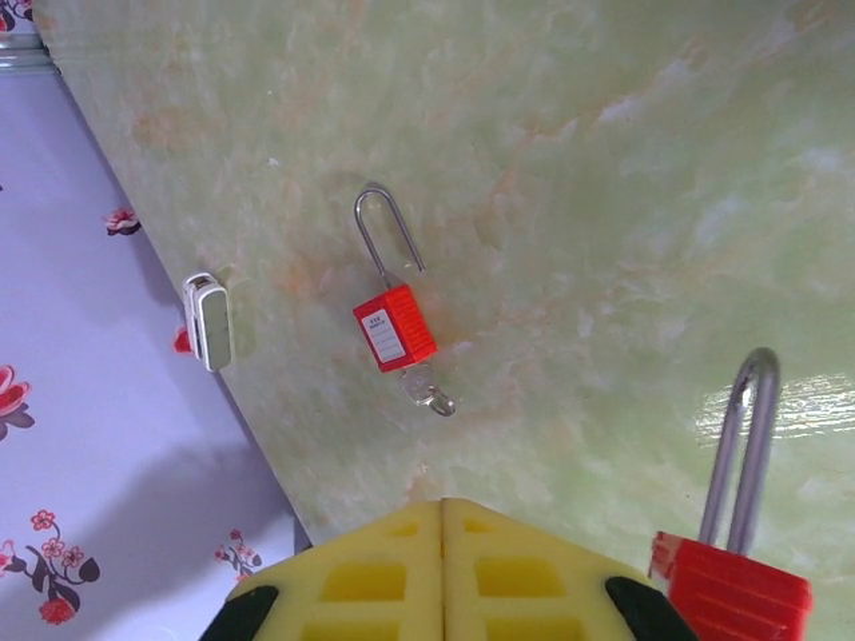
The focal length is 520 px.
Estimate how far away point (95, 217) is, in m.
0.656
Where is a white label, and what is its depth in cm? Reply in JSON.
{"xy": [384, 339], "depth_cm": 31.6}
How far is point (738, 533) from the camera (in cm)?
10.2
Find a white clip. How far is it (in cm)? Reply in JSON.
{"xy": [206, 297], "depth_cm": 48.4}
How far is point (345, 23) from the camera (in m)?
0.268
